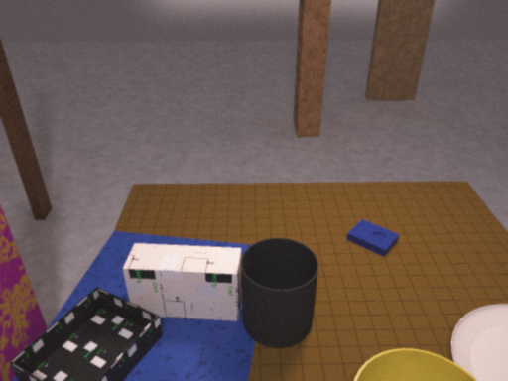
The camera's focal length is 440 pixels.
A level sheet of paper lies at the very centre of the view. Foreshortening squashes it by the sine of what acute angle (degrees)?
33
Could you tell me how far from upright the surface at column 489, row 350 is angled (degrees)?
90
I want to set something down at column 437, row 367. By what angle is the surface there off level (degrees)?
70
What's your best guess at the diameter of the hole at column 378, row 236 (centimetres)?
2.6
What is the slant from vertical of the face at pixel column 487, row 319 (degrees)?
66
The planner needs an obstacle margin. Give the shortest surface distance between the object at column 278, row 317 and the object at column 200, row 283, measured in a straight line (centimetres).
0.5
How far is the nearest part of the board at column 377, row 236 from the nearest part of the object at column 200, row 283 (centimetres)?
24.8
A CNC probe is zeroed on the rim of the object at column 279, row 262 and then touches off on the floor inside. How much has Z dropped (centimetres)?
11.6
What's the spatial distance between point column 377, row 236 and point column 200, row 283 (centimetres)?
37.7
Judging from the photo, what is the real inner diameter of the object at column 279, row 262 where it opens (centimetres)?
10.8
